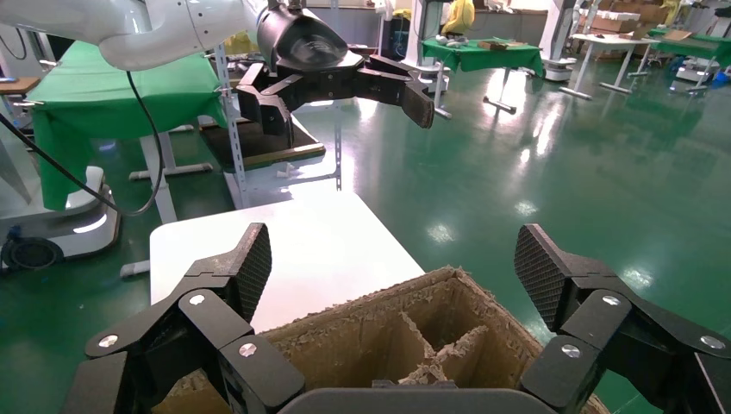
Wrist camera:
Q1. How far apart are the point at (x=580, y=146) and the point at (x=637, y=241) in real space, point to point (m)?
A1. about 1.341 m

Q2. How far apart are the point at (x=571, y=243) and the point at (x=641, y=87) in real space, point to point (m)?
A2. about 3.885 m

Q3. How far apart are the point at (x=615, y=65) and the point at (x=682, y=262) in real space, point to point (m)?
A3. about 4.905 m

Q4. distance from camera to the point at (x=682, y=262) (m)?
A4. about 1.988 m

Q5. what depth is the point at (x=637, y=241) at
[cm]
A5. about 213.5 cm

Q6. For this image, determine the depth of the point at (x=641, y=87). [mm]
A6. about 4713 mm

